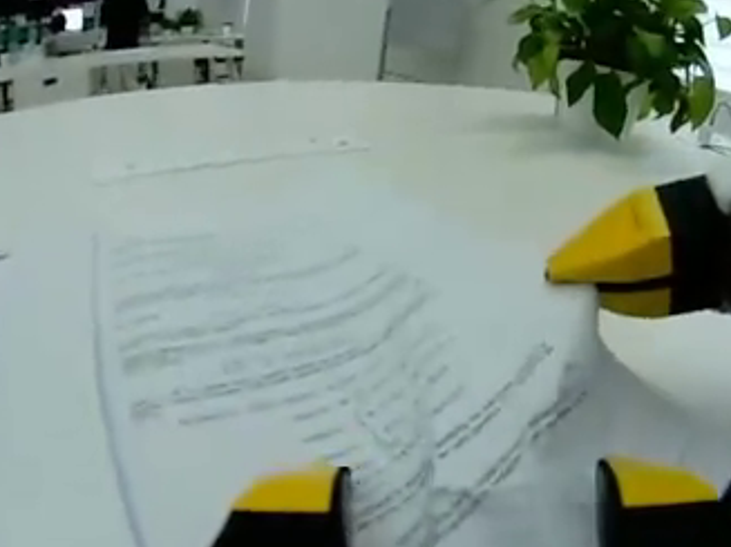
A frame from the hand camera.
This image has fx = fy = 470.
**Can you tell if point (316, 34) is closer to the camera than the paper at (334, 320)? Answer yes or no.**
No

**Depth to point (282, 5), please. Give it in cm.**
Looks like 234.5 cm.

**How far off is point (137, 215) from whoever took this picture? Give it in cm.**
It's about 30.5 cm away.

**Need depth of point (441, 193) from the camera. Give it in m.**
0.380 m, roughly.

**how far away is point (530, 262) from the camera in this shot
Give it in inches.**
It's 10.8 in away.

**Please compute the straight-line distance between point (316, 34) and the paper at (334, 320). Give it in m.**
They're about 2.760 m apart.

